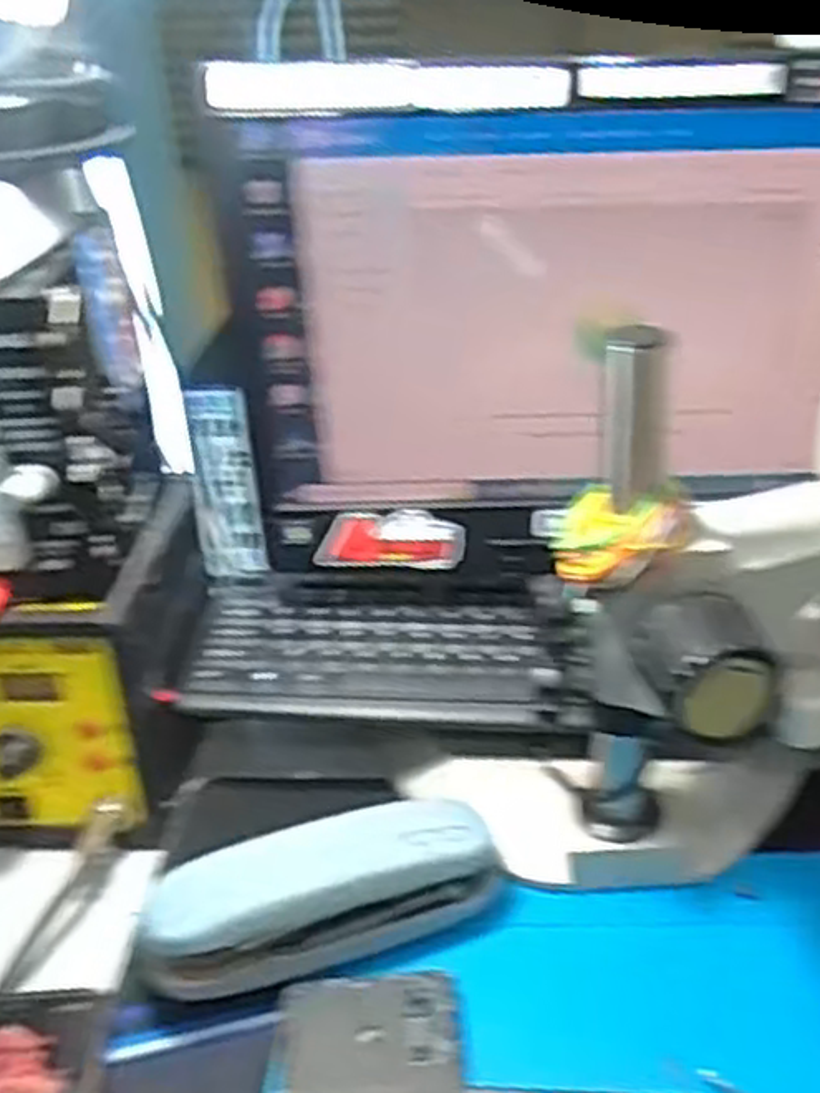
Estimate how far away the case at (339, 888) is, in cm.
51.0
